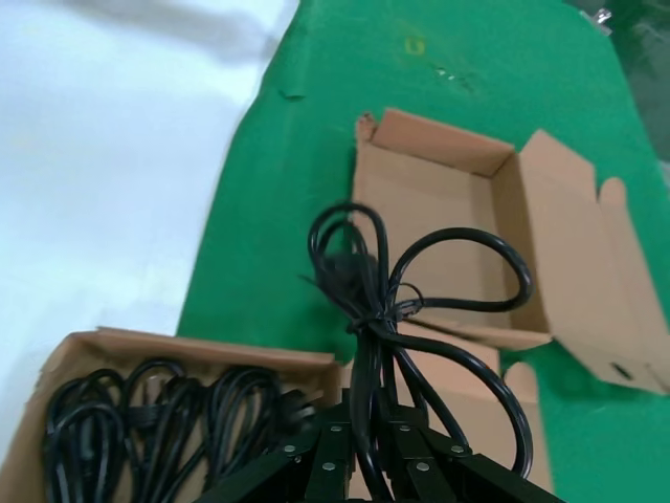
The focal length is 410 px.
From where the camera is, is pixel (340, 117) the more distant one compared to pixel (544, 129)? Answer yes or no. No.
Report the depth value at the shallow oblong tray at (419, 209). Approx. 0.493 meters.
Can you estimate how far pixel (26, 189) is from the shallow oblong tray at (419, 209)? Approx. 0.405 meters.
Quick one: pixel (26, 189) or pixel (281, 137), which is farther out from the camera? Pixel (281, 137).
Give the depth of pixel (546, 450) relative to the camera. Approx. 0.397 meters.
